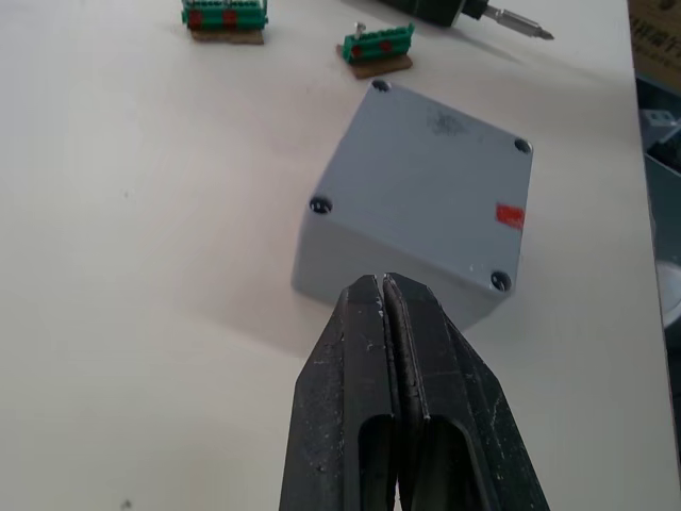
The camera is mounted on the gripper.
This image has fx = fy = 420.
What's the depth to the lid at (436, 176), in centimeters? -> 15.0
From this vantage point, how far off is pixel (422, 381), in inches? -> 2.4
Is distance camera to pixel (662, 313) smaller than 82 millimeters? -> no
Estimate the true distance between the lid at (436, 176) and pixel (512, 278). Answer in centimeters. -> 4.4
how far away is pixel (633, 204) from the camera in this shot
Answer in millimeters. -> 239
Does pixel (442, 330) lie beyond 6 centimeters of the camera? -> yes
